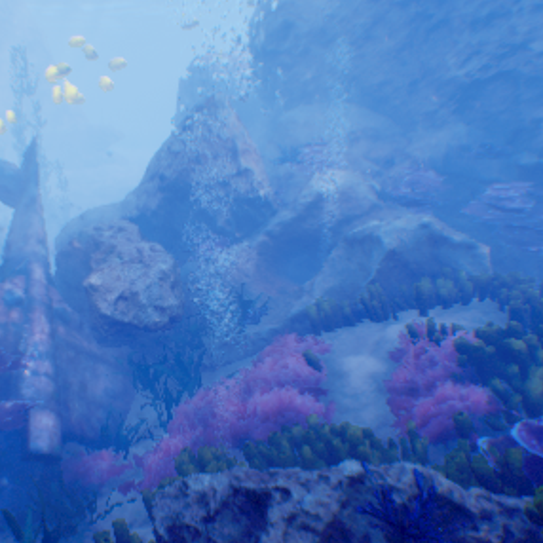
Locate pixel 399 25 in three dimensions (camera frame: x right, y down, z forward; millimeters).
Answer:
(2994, -6039, 16167)

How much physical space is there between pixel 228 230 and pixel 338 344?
4.96m

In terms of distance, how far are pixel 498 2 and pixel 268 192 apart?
21.1ft

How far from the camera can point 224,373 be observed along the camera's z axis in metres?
11.9

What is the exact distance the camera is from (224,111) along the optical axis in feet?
48.4

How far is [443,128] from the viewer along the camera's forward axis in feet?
52.0

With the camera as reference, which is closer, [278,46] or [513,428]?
[513,428]

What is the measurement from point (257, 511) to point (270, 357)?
5.40 metres

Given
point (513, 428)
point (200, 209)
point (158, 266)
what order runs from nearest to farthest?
point (513, 428), point (158, 266), point (200, 209)

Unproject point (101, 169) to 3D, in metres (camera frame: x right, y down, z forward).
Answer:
(-12.62, -7.38, 43.44)

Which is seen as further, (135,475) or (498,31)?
(498,31)

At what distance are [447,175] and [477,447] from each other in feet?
31.9

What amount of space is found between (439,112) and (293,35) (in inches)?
188

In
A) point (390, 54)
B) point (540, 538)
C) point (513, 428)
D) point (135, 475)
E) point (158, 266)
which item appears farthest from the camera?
point (390, 54)

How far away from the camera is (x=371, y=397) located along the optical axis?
9.07 meters

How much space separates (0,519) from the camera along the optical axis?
8262mm

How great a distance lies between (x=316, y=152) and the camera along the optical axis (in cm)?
1612

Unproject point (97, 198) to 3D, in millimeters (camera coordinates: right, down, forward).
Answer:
(-10138, -4168, 34051)

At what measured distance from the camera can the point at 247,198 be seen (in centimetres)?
1463

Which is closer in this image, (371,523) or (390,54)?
(371,523)

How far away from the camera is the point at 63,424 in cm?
1010

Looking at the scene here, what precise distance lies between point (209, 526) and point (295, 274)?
11.1 m

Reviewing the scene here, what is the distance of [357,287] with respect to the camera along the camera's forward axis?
1181 cm
